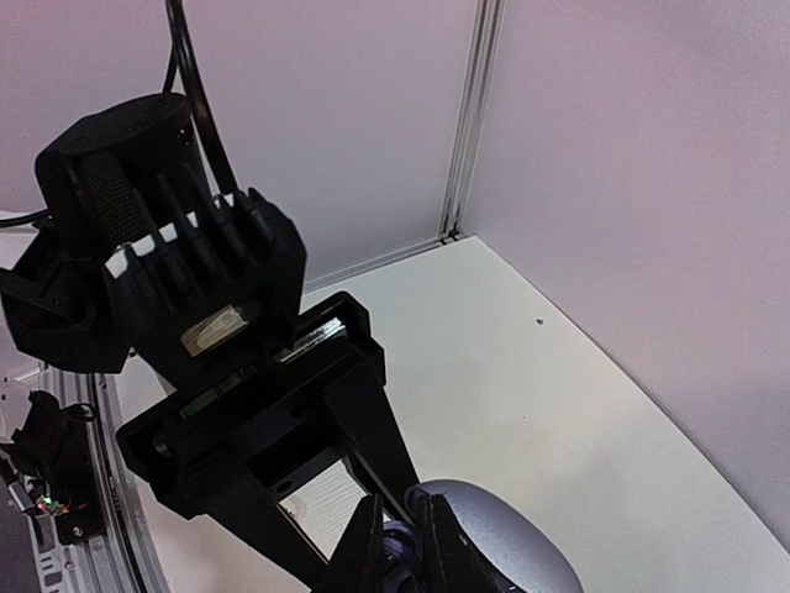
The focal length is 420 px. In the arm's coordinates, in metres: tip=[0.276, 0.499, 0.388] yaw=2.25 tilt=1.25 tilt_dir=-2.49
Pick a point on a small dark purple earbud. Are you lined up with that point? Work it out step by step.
Small dark purple earbud: at (399, 566)
Where the gripper would land, going straight down: (397, 530)
Error right in the picture ≈ 0.000 m
Error up in the picture ≈ -0.011 m
Picture right, in the arm's axes = (cos(yaw), sin(yaw)) = (cos(2.25), sin(2.25)) = (-0.628, 0.778)
Picture up, in the arm's axes = (-sin(yaw), cos(yaw)) = (-0.778, -0.628)
Move = error right · picture right + error up · picture up = 0.000 · (-0.628, 0.778) + (-0.011) · (-0.778, -0.628) = (0.009, 0.007) m
New position = tip + move = (0.276, 0.499) + (0.009, 0.007) = (0.285, 0.506) m
Length of the move = √(0.009² + 0.007²) = 0.011 m
Lined up (within 0.02 m)? 0.011 < 0.02, so yes
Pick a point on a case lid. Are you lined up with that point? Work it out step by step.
Case lid: at (500, 544)
Where the gripper would land, going straight down: (397, 530)
Error right in the picture ≈ 0.023 m
Error up in the picture ≈ -0.010 m
Picture right, in the arm's axes = (cos(yaw), sin(yaw)) = (cos(2.25), sin(2.25)) = (-0.628, 0.778)
Picture up, in the arm's axes = (-sin(yaw), cos(yaw)) = (-0.778, -0.628)
Move = error right · picture right + error up · picture up = 0.023 · (-0.628, 0.778) + (-0.010) · (-0.778, -0.628) = (-0.007, 0.024) m
New position = tip + move = (0.276, 0.499) + (-0.007, 0.024) = (0.269, 0.523) m
Length of the move = √((-0.007)² + 0.024²) = 0.025 m
Lined up (within 0.02 m)? 0.025 ≥ 0.02, so no
